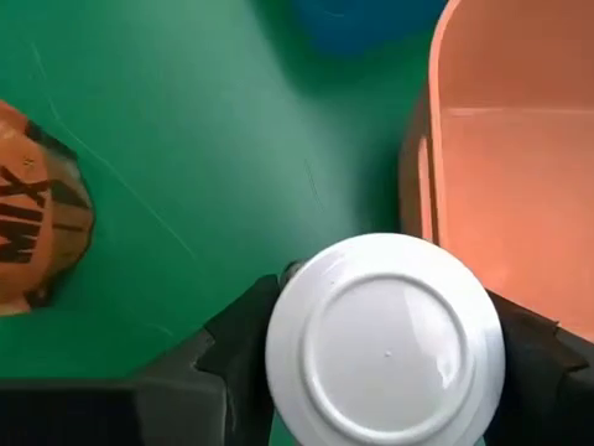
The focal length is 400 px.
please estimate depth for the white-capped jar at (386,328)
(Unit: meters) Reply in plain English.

The distance from the camera to the white-capped jar at (386,328) is 0.072 m.

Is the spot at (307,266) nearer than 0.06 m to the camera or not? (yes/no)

No.

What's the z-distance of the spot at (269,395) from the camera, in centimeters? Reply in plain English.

The spot at (269,395) is at a depth of 8.8 cm.

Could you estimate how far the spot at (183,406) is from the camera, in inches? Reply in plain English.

The spot at (183,406) has a depth from the camera of 1.9 in.

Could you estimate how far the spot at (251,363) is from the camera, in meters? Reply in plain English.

From the viewpoint of this photo, the spot at (251,363) is 0.075 m away.

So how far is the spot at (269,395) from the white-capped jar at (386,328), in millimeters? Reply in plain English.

Straight-line distance, the spot at (269,395) to the white-capped jar at (386,328): 33 mm.

